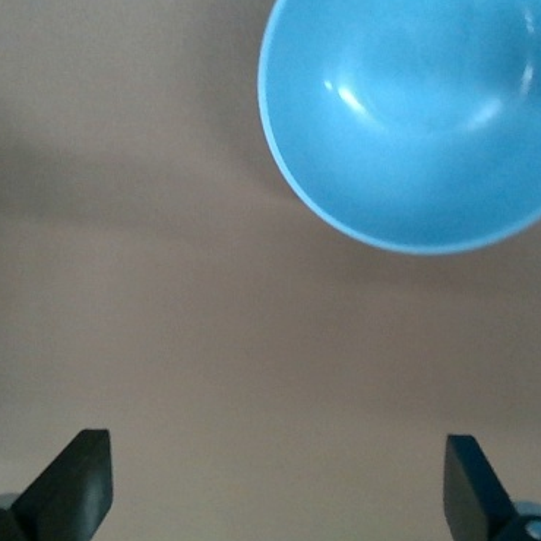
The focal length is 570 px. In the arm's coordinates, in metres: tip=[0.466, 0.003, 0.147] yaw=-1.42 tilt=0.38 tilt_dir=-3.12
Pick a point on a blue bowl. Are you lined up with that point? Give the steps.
Blue bowl: at (445, 67)
Spot straight below the gripper: (308, 238)
Error right in the image ~ 0.064 m
Error up in the image ~ 0.087 m
Image right, in the arm's axes = (cos(yaw), sin(yaw)) = (cos(-1.42), sin(-1.42)) = (0.150, -0.989)
Image up, in the arm's axes = (-sin(yaw), cos(yaw)) = (0.989, 0.150)
Move = error right * image right + error up * image up = 0.064 * (0.150, -0.989) + 0.087 * (0.989, 0.150) = (0.096, -0.050) m
Target = tip + move = (0.466, 0.003) + (0.096, -0.050) = (0.562, -0.047) m
Length of the move = sqrt(0.096**2 + (-0.050)**2) = 0.108 m
Lined up (within 0.02 m)? 0.108 >= 0.02, so no
